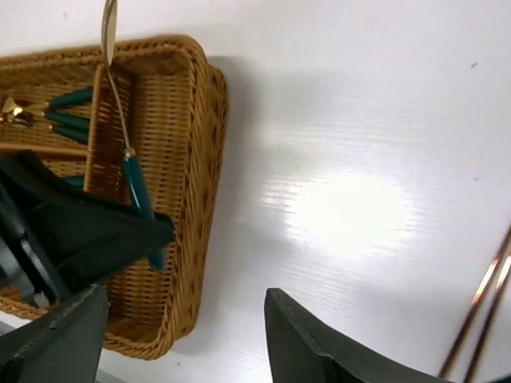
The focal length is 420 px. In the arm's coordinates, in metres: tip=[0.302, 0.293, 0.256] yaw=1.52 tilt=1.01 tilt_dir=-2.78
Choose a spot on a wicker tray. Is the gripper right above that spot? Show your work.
Wicker tray: at (177, 105)
Going straight down, the gripper lands at: (350, 271)
Error right in the picture ≈ -0.167 m
Error up in the picture ≈ 0.166 m
Picture right, in the arm's axes = (cos(yaw), sin(yaw)) = (cos(1.52), sin(1.52)) = (0.051, 0.999)
Picture up, in the arm's axes = (-sin(yaw), cos(yaw)) = (-0.999, 0.051)
Move = error right × picture right + error up × picture up = -0.167 × (0.051, 0.999) + 0.166 × (-0.999, 0.051) = (-0.174, -0.158) m
Target = tip + move = (0.302, 0.293) + (-0.174, -0.158) = (0.128, 0.135) m
Distance to move = √((-0.174)² + (-0.158)²) = 0.235 m
Lined up (within 0.02 m)? 0.235 ≥ 0.02, so no
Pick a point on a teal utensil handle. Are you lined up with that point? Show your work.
Teal utensil handle: at (141, 202)
Going straight down, the gripper lands at: (350, 271)
Error right in the picture ≈ -0.103 m
Error up in the picture ≈ 0.050 m
Picture right, in the arm's axes = (cos(yaw), sin(yaw)) = (cos(1.52), sin(1.52)) = (0.051, 0.999)
Picture up, in the arm's axes = (-sin(yaw), cos(yaw)) = (-0.999, 0.051)
Move = error right × picture right + error up × picture up = -0.103 × (0.051, 0.999) + 0.050 × (-0.999, 0.051) = (-0.055, -0.100) m
Target = tip + move = (0.302, 0.293) + (-0.055, -0.100) = (0.247, 0.193) m
Distance to move = √((-0.055)² + (-0.100)²) = 0.114 m
Lined up (within 0.02 m)? 0.114 ≥ 0.02, so no
